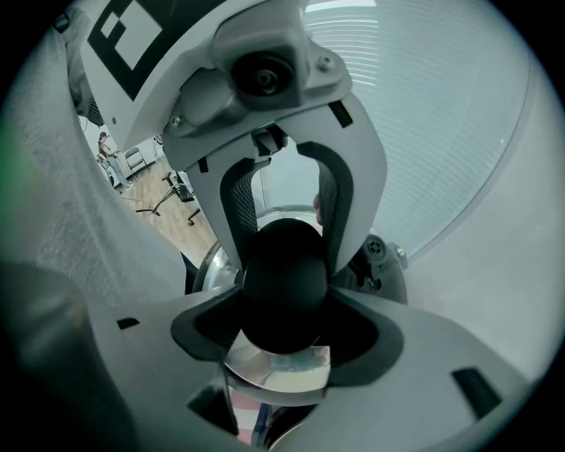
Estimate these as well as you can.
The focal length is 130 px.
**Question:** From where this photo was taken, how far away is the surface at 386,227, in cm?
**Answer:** Roughly 51.6 cm.

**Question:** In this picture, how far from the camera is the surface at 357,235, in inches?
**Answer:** Looks like 3.6 in.

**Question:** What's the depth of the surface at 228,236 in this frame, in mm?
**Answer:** Looks like 104 mm.

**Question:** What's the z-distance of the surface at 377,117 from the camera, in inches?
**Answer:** The depth is 12.5 in.

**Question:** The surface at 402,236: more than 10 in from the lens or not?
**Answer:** Yes.

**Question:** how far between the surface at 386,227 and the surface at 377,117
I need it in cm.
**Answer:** Around 44.1 cm.

